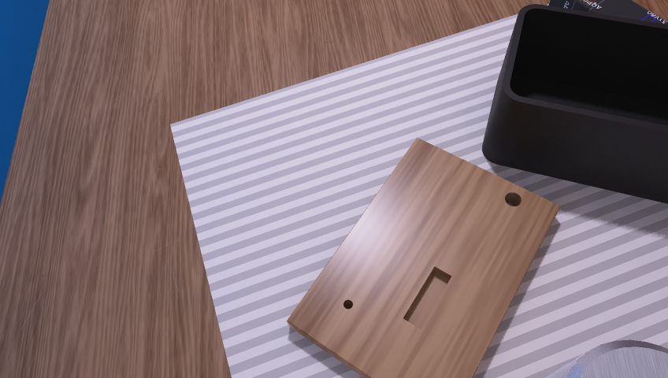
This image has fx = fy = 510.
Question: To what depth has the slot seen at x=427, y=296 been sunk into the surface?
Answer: About 9 mm

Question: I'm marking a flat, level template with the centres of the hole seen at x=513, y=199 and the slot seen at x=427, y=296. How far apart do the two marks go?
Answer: About 100 mm

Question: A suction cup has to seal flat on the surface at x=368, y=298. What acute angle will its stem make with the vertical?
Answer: About 0 deg

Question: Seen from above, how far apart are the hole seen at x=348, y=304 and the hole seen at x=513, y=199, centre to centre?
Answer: About 145 mm

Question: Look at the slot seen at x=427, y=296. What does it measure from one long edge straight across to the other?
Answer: About 13 mm

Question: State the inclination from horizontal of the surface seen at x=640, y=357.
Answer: About 0 deg

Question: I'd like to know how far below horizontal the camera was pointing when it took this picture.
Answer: About 59 deg

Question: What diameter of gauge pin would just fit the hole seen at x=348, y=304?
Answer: About 6 mm

